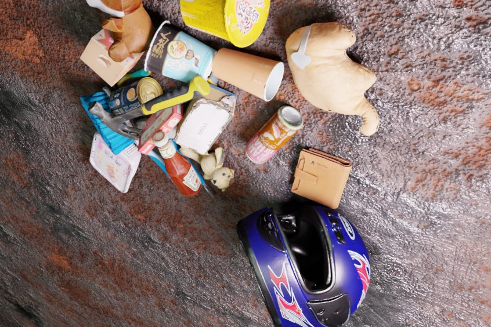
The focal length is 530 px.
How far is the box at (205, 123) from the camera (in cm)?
114.7
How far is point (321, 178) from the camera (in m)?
1.103
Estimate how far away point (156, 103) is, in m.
1.099
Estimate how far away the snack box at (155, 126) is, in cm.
119.6
